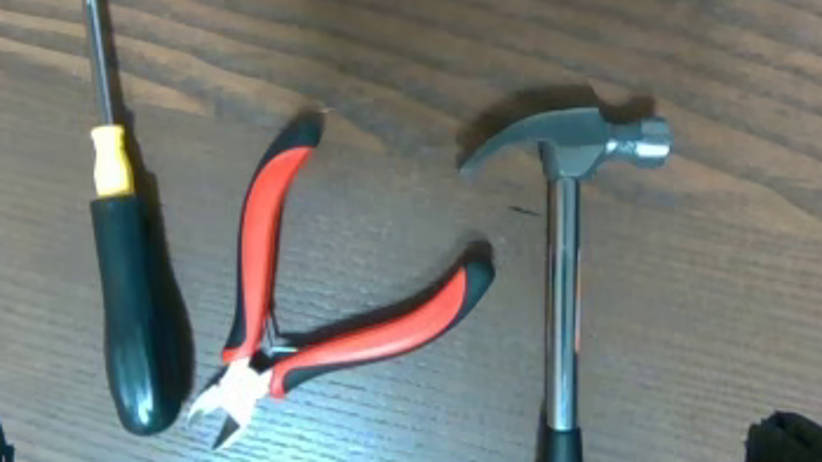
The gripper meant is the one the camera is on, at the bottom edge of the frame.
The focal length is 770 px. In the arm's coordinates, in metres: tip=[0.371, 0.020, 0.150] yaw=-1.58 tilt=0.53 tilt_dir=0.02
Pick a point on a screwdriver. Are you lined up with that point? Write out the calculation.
Screwdriver: pixel (146, 385)
Going straight down, the gripper lands at: (381, 317)
Offset right in the picture ≈ -0.073 m
Offset up in the picture ≈ -0.021 m
Picture right, in the arm's axes = (cos(yaw), sin(yaw)) = (cos(-1.58), sin(-1.58)) = (-0.009, -1.000)
Picture up, in the arm's axes = (-sin(yaw), cos(yaw)) = (1.000, -0.009)
Move = offset right × picture right + offset up × picture up = -0.073 × (-0.009, -1.000) + (-0.021) × (1.000, -0.009) = (-0.020, 0.073) m
Target = tip + move = (0.371, 0.020) + (-0.020, 0.073) = (0.351, 0.093) m
Distance to move = √((-0.020)² + 0.073²) = 0.076 m
Lined up (within 0.02 m)? 0.076 ≥ 0.02, so no
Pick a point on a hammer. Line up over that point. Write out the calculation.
Hammer: pixel (578, 139)
Going straight down, the gripper lands at: (381, 317)
Offset right in the picture ≈ 0.062 m
Offset up in the picture ≈ 0.059 m
Picture right, in the arm's axes = (cos(yaw), sin(yaw)) = (cos(-1.58), sin(-1.58)) = (-0.009, -1.000)
Picture up, in the arm's axes = (-sin(yaw), cos(yaw)) = (1.000, -0.009)
Move = offset right × picture right + offset up × picture up = 0.062 × (-0.009, -1.000) + 0.059 × (1.000, -0.009) = (0.058, -0.063) m
Target = tip + move = (0.371, 0.020) + (0.058, -0.063) = (0.429, -0.043) m
Distance to move = √(0.058² + (-0.063)²) = 0.086 m
Lined up before moving (within 0.02 m)? 0.086 ≥ 0.02, so no
